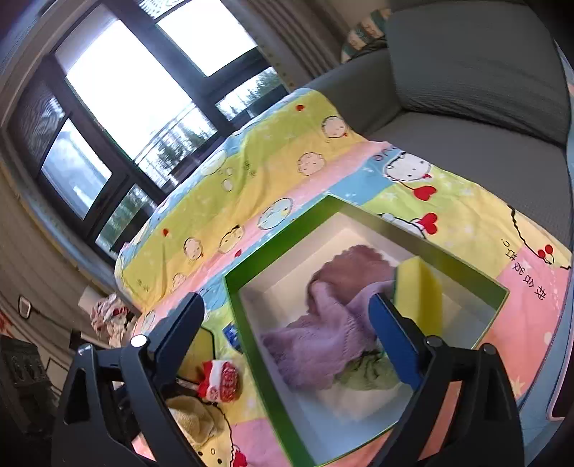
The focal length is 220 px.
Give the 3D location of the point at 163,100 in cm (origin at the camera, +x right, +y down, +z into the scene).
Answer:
(-74.9, -80.7, 97.7)

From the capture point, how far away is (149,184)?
1110mm

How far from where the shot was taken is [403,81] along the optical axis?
470 mm

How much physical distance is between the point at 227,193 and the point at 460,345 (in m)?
0.627

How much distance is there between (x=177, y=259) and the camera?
25.76 inches

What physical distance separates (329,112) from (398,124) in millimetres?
205

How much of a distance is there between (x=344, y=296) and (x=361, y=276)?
32 mm

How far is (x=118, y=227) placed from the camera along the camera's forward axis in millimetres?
1194

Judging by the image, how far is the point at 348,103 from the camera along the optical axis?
1.823 ft

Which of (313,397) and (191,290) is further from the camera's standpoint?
(191,290)

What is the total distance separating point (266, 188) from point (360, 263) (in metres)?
0.407

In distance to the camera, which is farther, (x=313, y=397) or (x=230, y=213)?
(x=230, y=213)

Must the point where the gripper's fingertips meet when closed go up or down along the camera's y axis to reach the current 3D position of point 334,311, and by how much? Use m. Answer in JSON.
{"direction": "down", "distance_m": 0.037}

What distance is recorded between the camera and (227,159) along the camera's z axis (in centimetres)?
62.2

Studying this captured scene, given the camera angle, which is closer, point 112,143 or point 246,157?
point 246,157

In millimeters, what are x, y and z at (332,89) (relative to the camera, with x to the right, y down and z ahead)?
(134, -439, 550)

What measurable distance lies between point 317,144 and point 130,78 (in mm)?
1256

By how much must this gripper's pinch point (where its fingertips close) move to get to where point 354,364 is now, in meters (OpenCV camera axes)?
(0.058, 0.078, 0.037)

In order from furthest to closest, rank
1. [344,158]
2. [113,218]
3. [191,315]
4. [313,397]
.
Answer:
[113,218] → [344,158] → [313,397] → [191,315]

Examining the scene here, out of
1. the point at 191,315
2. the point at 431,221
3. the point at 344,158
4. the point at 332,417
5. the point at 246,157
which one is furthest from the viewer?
the point at 246,157

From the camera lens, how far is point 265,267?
0.326m

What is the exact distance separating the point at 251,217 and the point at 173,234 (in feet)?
0.886

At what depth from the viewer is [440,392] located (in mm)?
41

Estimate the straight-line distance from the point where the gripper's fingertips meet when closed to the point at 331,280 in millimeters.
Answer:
125

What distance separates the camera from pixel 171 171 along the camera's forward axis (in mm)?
1231

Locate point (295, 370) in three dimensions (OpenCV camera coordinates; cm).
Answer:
(0.7, 13.8, 19.6)

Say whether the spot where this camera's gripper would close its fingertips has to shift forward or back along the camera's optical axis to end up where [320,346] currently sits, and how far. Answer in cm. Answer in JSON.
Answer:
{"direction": "forward", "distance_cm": 5.3}
